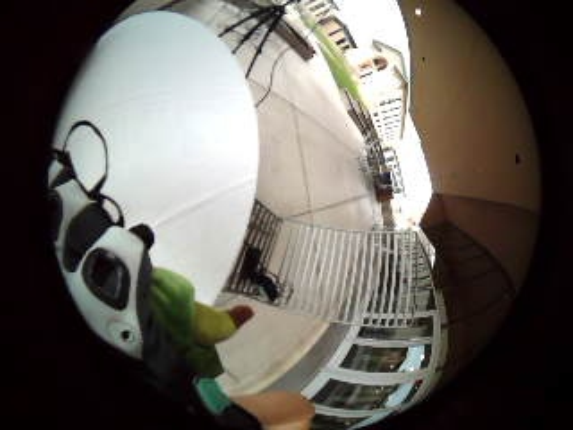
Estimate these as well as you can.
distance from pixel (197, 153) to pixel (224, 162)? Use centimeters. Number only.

4.3

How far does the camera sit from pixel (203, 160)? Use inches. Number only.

6.4

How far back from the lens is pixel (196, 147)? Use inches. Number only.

6.2

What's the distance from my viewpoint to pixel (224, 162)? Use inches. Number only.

7.4

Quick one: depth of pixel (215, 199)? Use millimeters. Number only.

175

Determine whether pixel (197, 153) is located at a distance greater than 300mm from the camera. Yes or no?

No

